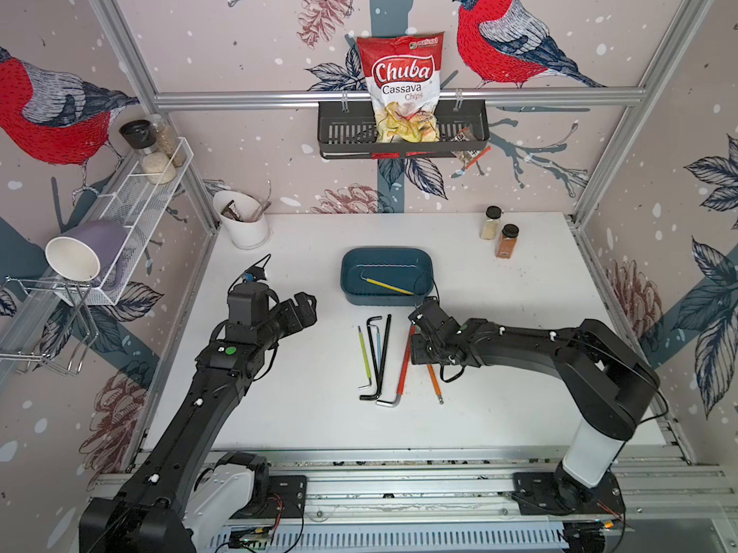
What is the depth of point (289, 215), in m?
1.256
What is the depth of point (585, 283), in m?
1.086
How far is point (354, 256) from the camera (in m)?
1.065
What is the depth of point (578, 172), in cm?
118.6
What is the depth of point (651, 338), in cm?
96.4
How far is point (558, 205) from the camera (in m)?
1.250
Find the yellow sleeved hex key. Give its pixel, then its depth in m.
(361, 271), 1.092 m
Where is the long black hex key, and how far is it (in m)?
(389, 318), 1.002 m
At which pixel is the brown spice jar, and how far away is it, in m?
(505, 249), 1.101 m
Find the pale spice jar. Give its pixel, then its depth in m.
(490, 230), 1.159 m
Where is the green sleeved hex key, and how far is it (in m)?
(364, 352), 0.946 m
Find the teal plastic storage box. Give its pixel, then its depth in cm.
(377, 276), 111.2 cm
